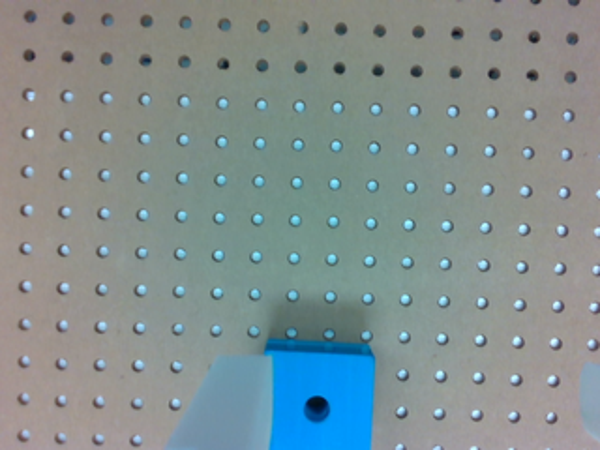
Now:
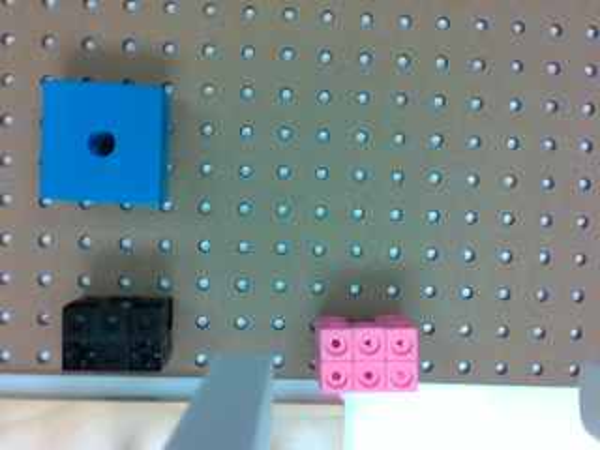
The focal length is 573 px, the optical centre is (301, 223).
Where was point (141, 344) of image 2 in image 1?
out of view
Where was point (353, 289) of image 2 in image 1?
out of view
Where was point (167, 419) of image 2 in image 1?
out of view
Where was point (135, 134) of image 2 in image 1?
[349, 400]
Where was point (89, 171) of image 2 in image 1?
[305, 436]
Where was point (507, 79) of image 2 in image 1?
out of view
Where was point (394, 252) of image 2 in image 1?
out of view
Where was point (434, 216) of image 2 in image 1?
out of view
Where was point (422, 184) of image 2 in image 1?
out of view
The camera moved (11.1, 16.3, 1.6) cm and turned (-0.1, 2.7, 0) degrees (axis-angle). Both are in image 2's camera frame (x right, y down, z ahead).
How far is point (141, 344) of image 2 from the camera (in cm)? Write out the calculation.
Same point in image 1: out of view, so can't triangulate
Depth ≈ 34.3 cm
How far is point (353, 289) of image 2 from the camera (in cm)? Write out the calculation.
Same point in image 1: out of view, so can't triangulate
Depth ≈ 38.7 cm
